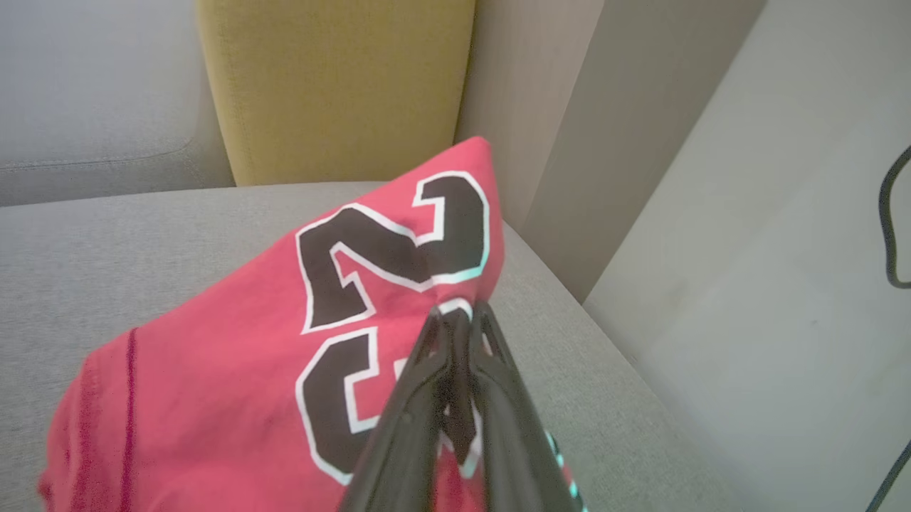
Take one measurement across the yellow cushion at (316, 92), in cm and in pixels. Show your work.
True span ~ 30.1 cm
Edges: (213, 92), (460, 92)
Apparent span = 460 - 213 = 247 px
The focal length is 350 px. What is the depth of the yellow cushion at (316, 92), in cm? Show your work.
Depth = focal length * true span / apparent span = 350 * 30.1 / 247 = 42.7 cm
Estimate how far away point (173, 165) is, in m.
0.441
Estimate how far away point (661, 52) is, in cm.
35.4
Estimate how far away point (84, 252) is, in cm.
23.4
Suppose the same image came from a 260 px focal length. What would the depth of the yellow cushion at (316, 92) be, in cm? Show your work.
Depth = focal length * true span / apparent span = 260 * 30.1 / 247 = 31.7 cm
